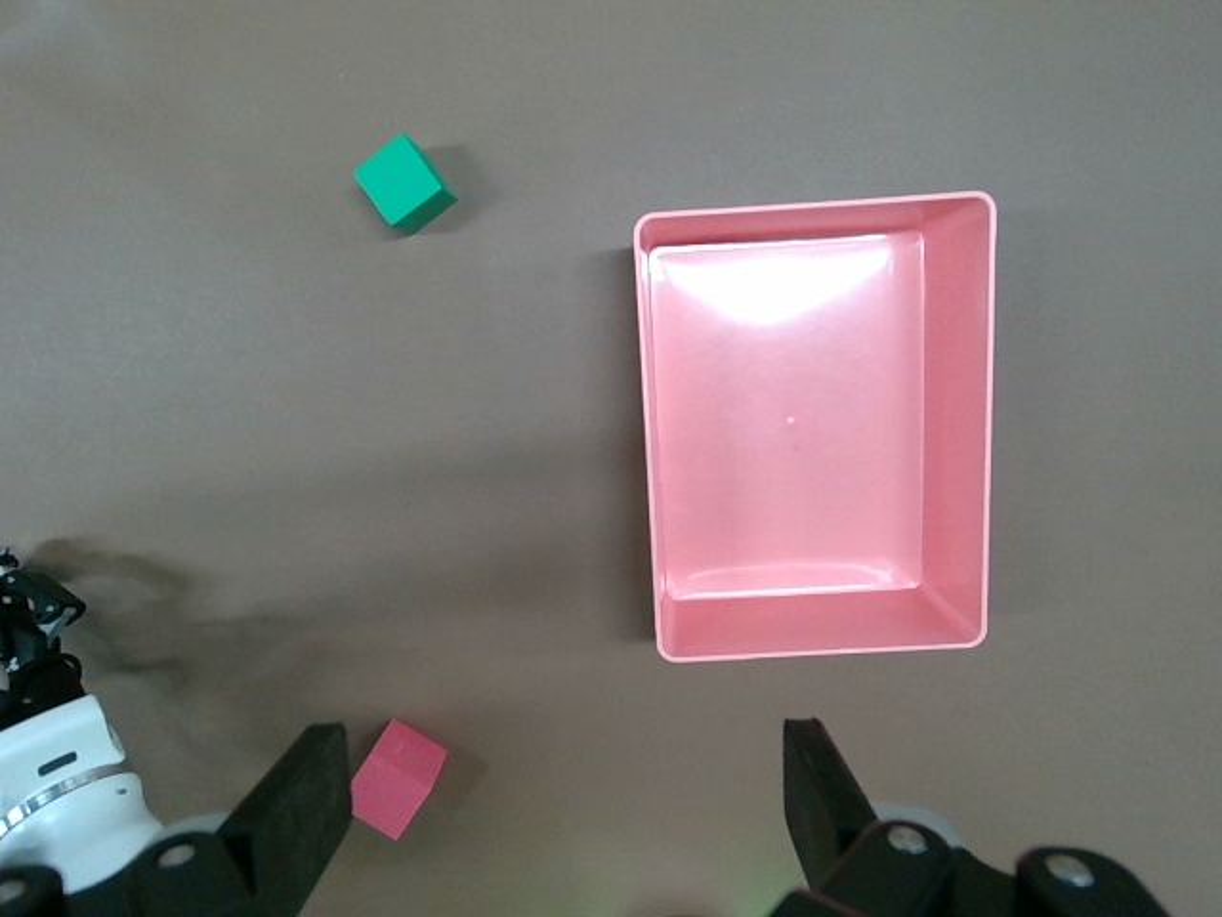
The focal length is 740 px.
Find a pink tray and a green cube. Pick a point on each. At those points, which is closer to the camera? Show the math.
Pink tray: pixel (816, 335), depth ≈ 59.5 cm
Green cube: pixel (396, 176), depth ≈ 53.9 cm
Depths: 53.9 < 59.5
Closer to the camera: green cube
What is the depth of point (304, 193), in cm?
59.2
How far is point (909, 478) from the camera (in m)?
0.614
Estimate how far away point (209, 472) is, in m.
0.638
